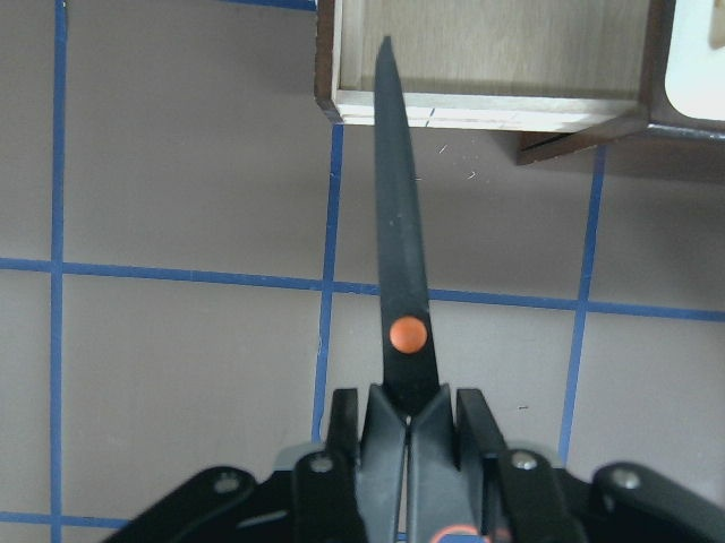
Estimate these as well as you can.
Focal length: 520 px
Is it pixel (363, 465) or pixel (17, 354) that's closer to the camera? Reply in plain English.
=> Pixel (363, 465) is in front.
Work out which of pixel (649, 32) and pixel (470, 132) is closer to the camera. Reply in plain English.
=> Closer: pixel (649, 32)
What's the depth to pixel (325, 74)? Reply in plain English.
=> Its depth is about 28.9 centimetres.
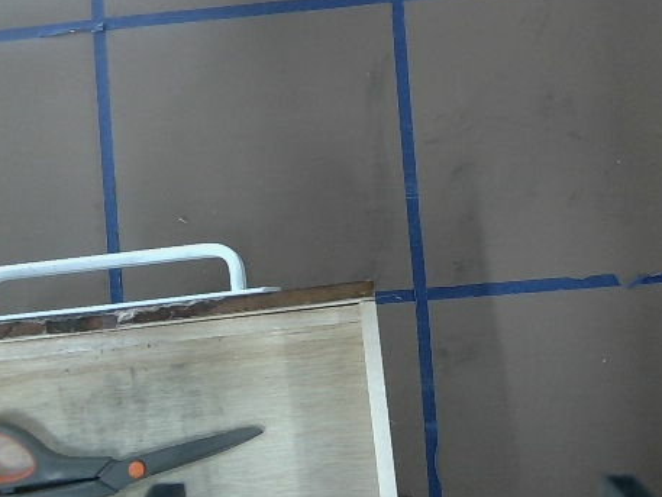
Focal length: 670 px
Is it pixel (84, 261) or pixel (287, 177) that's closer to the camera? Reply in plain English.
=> Pixel (84, 261) is in front.
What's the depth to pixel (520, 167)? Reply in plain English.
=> Its depth is about 52.4 centimetres.
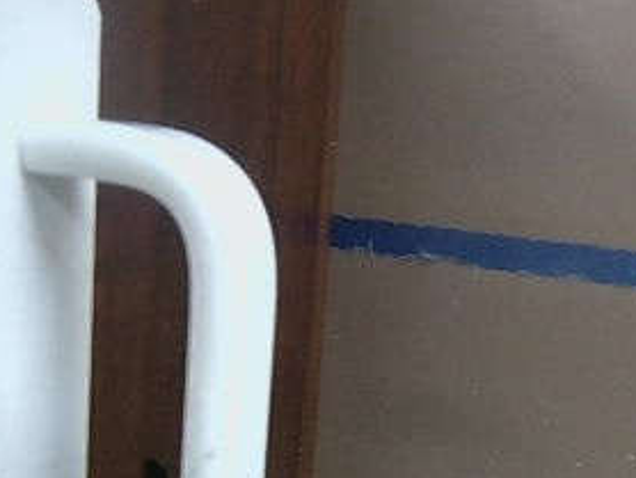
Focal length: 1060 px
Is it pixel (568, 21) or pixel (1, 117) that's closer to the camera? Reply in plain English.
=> Pixel (1, 117) is in front.
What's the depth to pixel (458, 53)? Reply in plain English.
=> Its depth is about 28.5 centimetres.
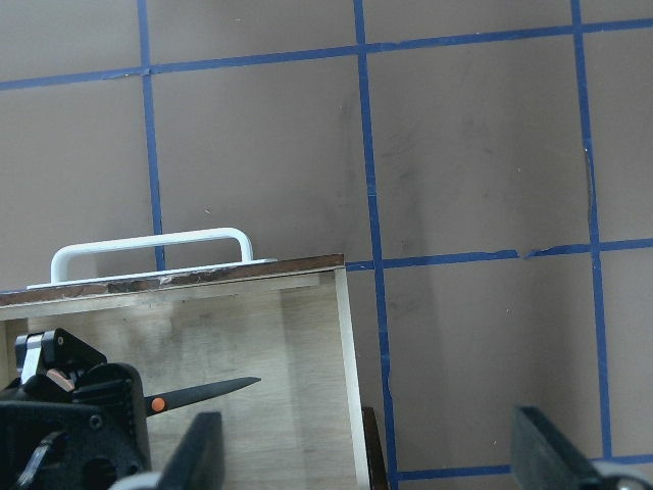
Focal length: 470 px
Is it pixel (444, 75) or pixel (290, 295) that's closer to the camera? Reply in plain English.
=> Pixel (290, 295) is in front.
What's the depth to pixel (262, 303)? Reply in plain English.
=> Its depth is about 41.2 centimetres.
